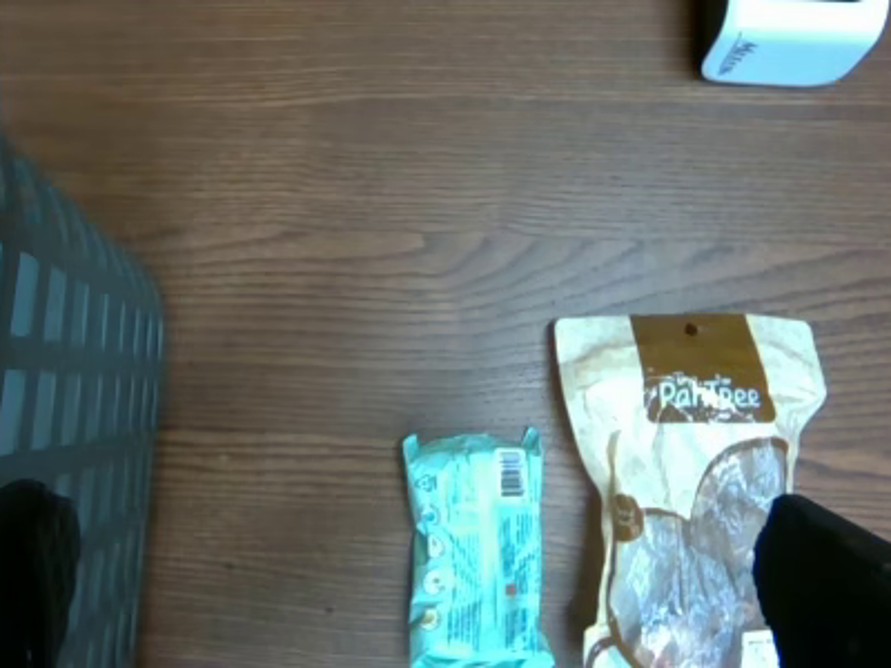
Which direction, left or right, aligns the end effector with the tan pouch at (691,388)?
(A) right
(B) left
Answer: A
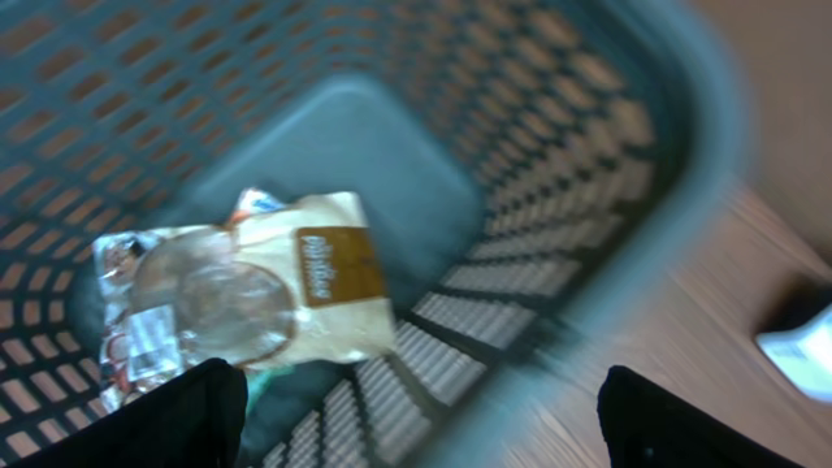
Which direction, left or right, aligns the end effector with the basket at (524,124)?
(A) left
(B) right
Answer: B
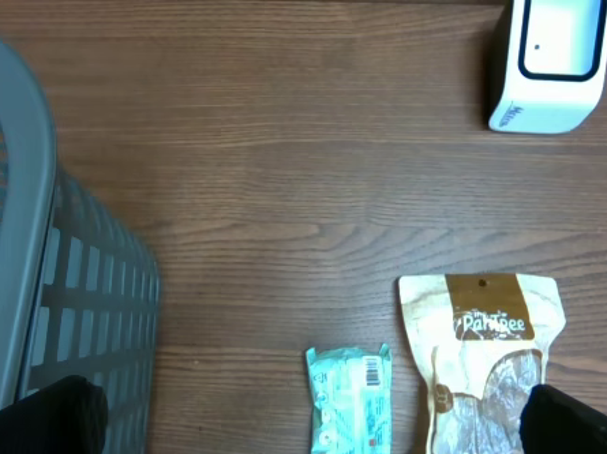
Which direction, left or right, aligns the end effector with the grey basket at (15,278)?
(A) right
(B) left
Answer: B
